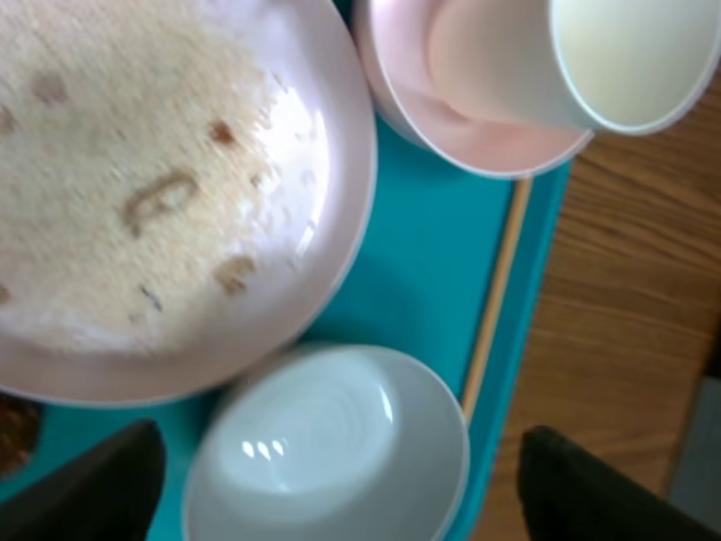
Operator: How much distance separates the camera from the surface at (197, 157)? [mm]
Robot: approximately 183 millimetres
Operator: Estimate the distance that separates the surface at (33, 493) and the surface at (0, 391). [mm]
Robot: approximately 140 millimetres
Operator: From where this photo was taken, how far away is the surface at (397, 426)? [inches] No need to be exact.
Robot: approximately 10 inches
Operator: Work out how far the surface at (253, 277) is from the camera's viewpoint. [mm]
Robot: approximately 206 millimetres
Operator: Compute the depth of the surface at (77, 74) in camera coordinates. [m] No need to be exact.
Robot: approximately 0.16 metres
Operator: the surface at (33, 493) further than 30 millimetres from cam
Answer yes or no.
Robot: yes
